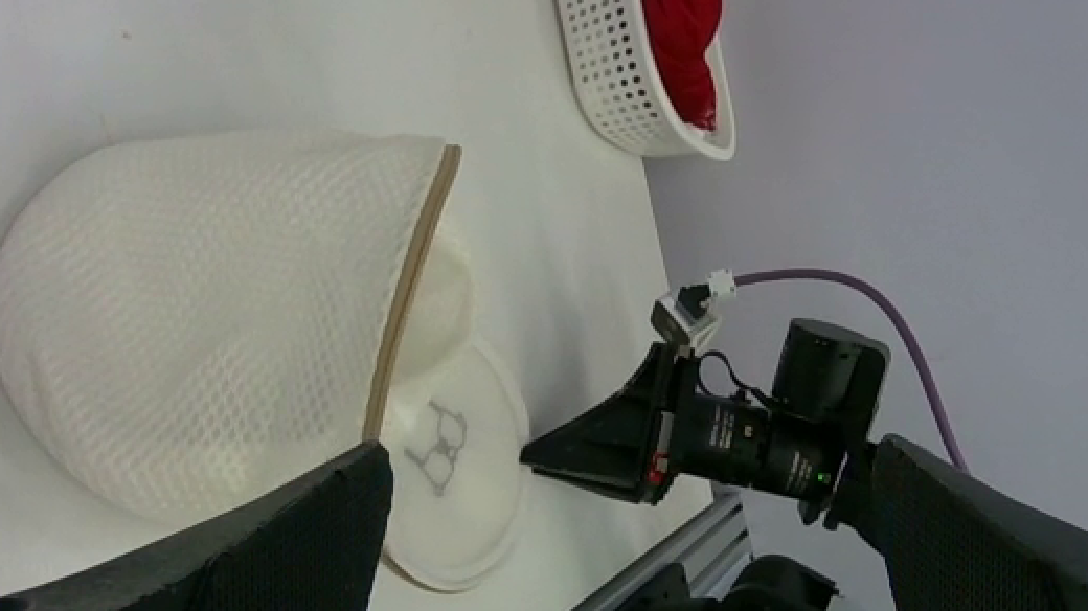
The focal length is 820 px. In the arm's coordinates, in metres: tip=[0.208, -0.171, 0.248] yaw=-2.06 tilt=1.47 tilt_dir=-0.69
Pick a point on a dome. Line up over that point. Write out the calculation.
Dome: pixel (206, 327)
Going straight down, the gripper lands: left of the picture
Gap right in the picture ≈ 0.030 m
Gap up in the picture ≈ 0.090 m
Picture right, in the arm's axes = (cos(yaw), sin(yaw)) = (cos(-2.06), sin(-2.06)) = (-0.470, -0.883)
Picture up, in the arm's axes = (-sin(yaw), cos(yaw)) = (0.883, -0.470)
Move = gap right × picture right + gap up × picture up = 0.030 × (-0.470, -0.883) + 0.090 × (0.883, -0.470) = (0.065, -0.069) m
Goal = tip + move = (0.208, -0.171) + (0.065, -0.069) = (0.273, -0.240) m
Distance to move = √(0.065² + (-0.069)²) = 0.095 m
Already lined up (within 0.02 m)? 0.095 ≥ 0.02, so no
